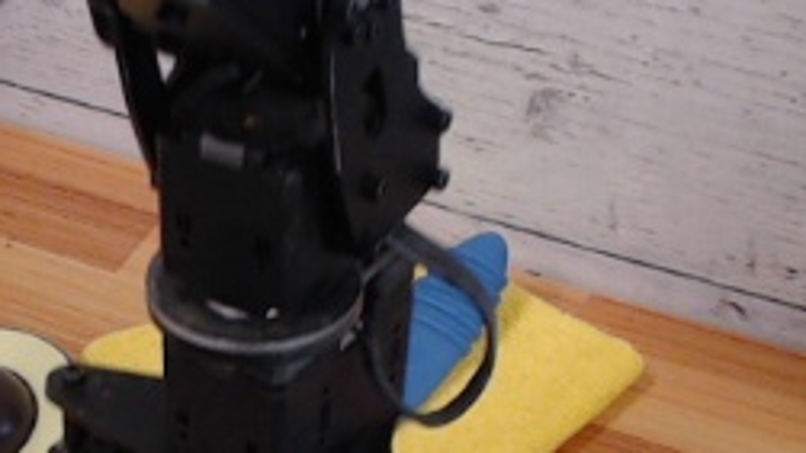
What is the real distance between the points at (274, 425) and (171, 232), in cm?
4.0
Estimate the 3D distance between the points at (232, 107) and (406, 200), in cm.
3.6
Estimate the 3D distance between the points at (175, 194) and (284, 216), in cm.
2.2
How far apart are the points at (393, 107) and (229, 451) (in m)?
0.074
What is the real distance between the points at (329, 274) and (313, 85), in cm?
3.3
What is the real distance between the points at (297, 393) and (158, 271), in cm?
3.4
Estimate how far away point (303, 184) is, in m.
0.324
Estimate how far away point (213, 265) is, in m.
0.341
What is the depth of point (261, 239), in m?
0.331
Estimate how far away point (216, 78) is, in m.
0.340
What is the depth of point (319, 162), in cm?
32.7
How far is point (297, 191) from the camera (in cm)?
32.3
